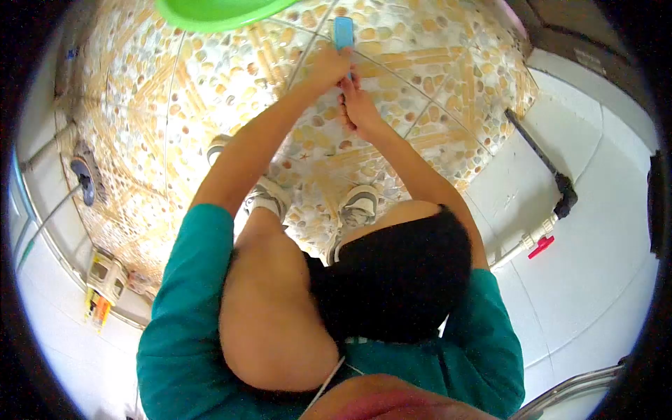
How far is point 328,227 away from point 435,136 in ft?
1.389

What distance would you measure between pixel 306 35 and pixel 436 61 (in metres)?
0.286

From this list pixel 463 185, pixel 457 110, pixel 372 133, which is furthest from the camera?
pixel 463 185

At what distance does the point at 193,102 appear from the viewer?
1.248 ft

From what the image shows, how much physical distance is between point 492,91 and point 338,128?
429mm

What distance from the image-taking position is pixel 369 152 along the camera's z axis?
1.710 ft

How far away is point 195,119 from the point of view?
411 mm

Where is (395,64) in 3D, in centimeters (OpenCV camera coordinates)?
(12.4, -30.1, 37.3)

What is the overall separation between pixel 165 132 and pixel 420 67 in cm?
65.2

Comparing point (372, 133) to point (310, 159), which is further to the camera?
point (310, 159)

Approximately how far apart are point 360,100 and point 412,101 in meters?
0.163

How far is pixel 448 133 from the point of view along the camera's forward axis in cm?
48.5

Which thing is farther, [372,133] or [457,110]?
[457,110]

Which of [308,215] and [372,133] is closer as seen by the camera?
[372,133]

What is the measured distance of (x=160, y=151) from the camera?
439mm

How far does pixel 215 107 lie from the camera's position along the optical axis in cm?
40.5

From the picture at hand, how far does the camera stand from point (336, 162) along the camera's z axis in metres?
0.539

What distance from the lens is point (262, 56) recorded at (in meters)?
0.344

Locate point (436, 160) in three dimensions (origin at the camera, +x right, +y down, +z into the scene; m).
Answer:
(0.276, -0.125, 0.542)

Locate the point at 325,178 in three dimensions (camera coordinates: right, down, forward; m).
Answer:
(-0.030, -0.073, 0.572)

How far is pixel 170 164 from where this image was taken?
47.4cm

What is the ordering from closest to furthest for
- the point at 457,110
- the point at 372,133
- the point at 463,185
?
the point at 372,133 → the point at 457,110 → the point at 463,185

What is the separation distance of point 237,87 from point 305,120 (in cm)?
17.8
